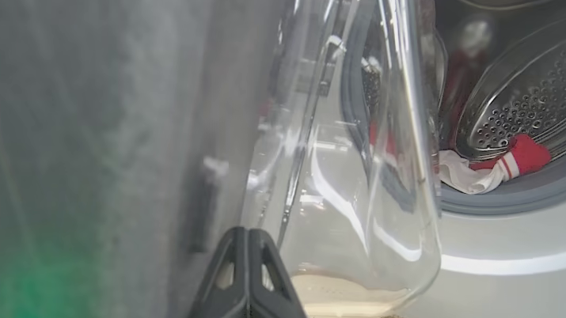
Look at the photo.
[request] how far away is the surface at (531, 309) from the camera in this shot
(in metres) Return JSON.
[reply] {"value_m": 0.488}
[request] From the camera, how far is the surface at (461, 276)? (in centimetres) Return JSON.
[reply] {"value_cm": 50.2}
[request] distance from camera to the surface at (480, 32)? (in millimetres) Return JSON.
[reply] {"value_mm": 711}
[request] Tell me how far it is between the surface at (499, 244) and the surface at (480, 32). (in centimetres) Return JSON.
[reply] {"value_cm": 39.8}
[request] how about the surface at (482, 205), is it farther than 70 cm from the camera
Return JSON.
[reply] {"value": false}
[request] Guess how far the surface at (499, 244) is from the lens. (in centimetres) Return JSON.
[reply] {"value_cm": 48.8}
